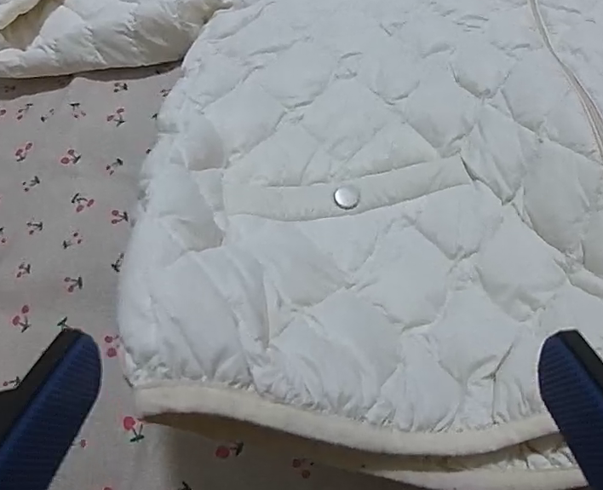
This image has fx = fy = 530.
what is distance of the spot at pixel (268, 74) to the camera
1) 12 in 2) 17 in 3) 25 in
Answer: 1)
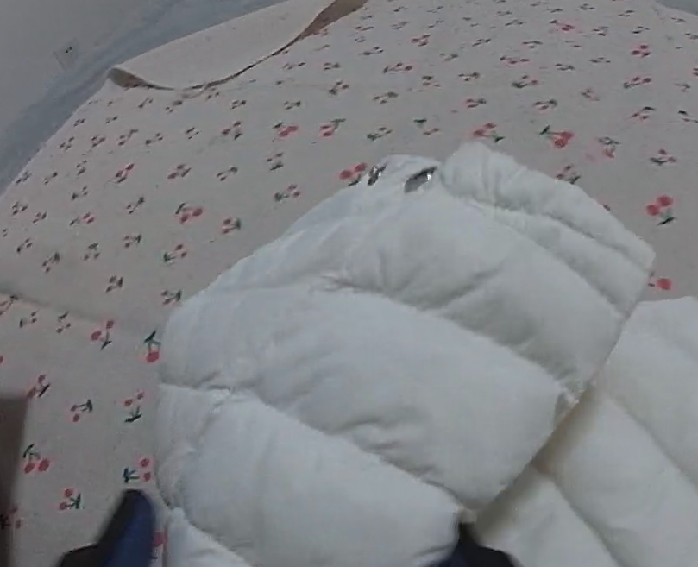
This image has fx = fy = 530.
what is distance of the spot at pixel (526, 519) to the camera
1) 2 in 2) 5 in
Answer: 2)
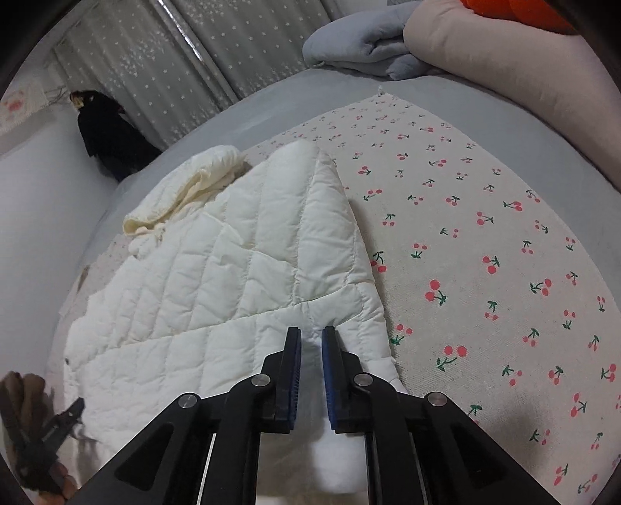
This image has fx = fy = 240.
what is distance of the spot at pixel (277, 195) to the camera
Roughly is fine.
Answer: 7 in
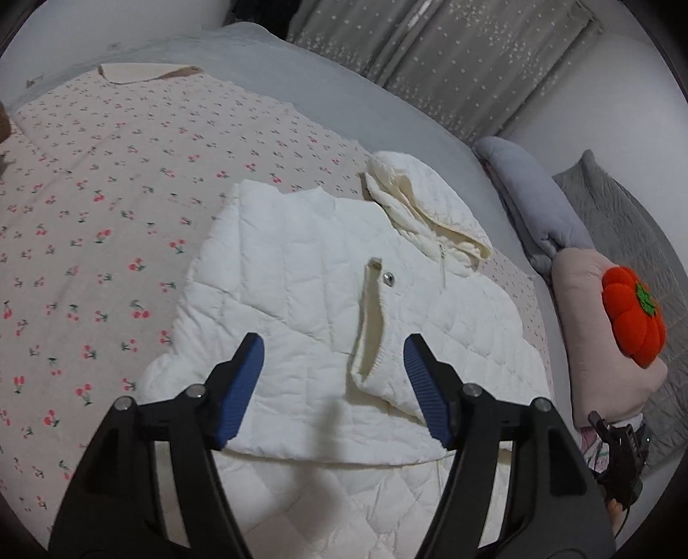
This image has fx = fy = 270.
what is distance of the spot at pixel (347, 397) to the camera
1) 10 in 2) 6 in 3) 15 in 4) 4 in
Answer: 2)
